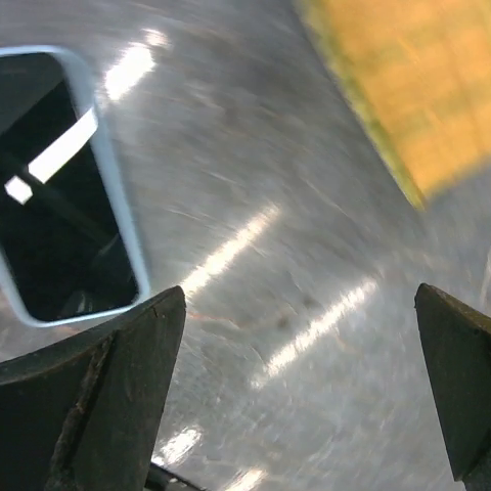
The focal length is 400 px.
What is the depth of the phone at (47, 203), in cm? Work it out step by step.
True span: about 15.4 cm
Opposite edges: (3, 49), (80, 319)
Span in pixels = sqrt((80 - 3)^2 + (319 - 49)^2) = 281 px
Depth = focal length * true span / span in pixels = 400 * 15.4 / 281 = 21.9 cm
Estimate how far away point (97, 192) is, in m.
0.23
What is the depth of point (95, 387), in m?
0.09
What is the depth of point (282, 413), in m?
0.34
